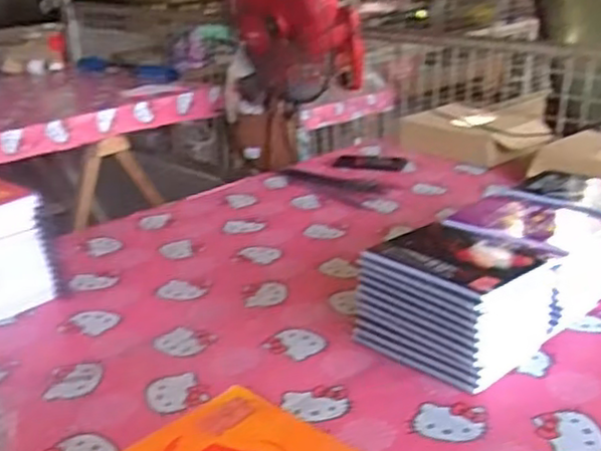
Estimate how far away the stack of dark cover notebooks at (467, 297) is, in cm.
94.9
